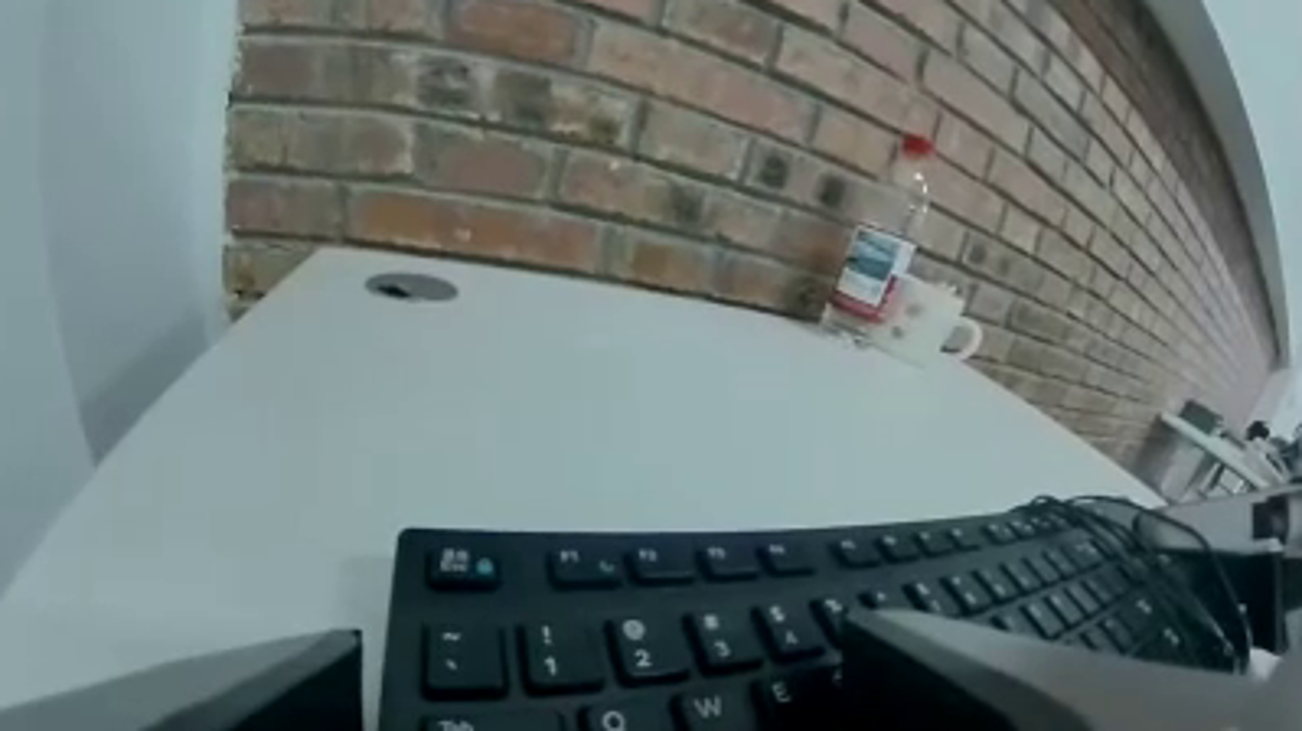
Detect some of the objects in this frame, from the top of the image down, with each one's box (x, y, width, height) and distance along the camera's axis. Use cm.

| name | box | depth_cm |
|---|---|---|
| clear plastic bottle | [822, 134, 111, 205] | 44.6 |
| white mug | [875, 277, 107, 89] | 47.6 |

